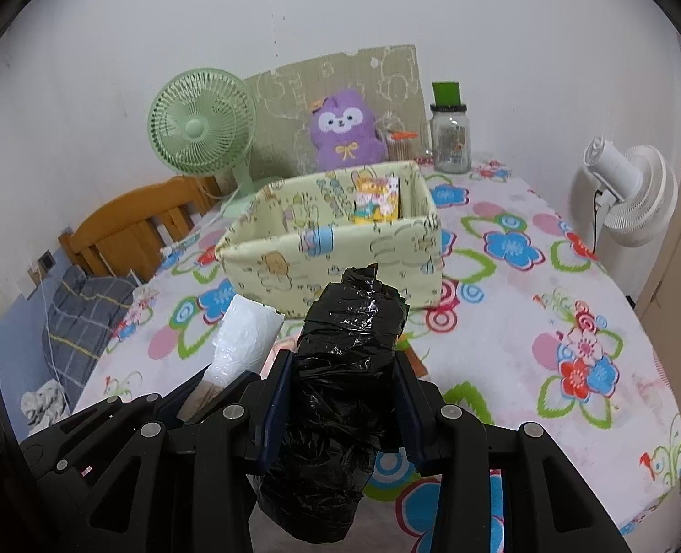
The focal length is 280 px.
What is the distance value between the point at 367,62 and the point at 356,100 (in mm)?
105

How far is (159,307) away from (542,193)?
0.93 m

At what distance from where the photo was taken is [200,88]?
0.36m

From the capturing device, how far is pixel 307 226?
37.6 cm

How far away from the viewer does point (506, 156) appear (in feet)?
1.90

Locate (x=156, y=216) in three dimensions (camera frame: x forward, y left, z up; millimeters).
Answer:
(751, 590, 199)

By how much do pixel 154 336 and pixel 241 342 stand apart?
271 millimetres

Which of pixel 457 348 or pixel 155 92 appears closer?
pixel 457 348

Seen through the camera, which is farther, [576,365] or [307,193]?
[307,193]

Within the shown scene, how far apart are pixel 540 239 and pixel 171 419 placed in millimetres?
415

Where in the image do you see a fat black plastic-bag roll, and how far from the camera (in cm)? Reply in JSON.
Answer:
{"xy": [348, 340], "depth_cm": 10.6}

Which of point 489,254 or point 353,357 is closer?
point 353,357

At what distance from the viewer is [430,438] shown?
6.5 centimetres

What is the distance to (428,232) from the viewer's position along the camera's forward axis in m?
0.20

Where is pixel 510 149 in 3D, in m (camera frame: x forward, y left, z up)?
(0.566, -0.428, 0.326)

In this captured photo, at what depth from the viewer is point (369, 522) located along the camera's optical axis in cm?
12.9

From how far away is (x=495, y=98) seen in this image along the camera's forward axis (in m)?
0.49

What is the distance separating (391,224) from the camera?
204 mm
